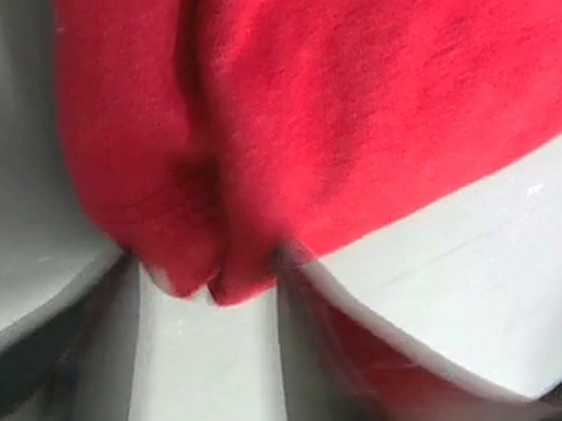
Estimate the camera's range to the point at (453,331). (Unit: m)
Somewhere near 0.307 metres.
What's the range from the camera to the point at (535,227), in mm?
Approximately 299 millimetres.
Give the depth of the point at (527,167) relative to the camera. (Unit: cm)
It's 26.1 centimetres away.
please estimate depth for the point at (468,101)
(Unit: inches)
6.3 inches or so.
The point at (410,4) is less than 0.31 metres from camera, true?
Yes.
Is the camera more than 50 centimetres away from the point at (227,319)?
No.
